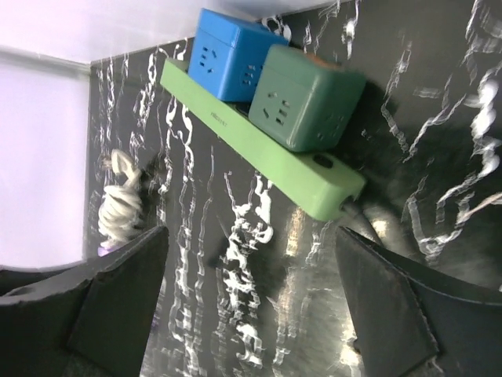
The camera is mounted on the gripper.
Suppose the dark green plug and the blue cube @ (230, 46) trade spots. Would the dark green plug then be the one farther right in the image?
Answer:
no
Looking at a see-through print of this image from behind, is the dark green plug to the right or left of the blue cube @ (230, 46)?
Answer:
left
